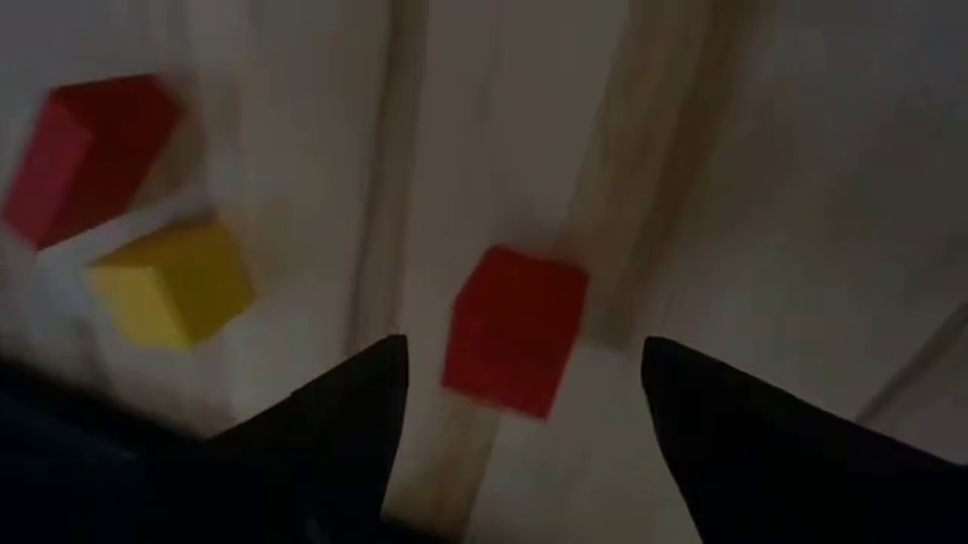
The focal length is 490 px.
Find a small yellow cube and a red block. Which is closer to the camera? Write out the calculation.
Small yellow cube: pixel (170, 281), depth ~ 15.1 cm
Red block: pixel (516, 319), depth ~ 11.8 cm
Compare the depths: 11.8 < 15.1
Answer: red block
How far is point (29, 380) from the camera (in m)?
0.26
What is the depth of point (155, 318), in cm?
15.7
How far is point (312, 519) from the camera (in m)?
0.06
